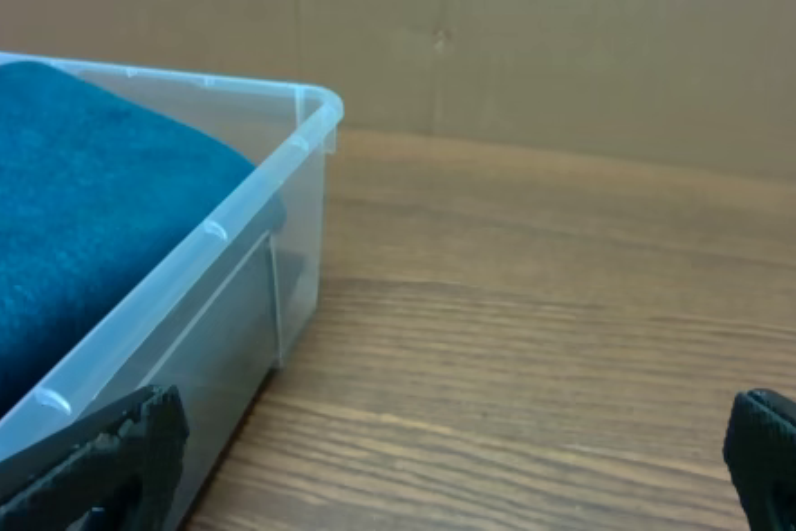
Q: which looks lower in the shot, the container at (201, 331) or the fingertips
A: The fingertips.
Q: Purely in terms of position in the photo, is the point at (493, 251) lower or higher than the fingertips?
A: Higher.
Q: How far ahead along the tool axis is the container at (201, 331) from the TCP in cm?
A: Approx. 9.3 centimeters.
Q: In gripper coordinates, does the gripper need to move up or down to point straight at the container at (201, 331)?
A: Down.
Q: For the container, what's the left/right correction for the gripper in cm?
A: Left by 8.9 centimeters.
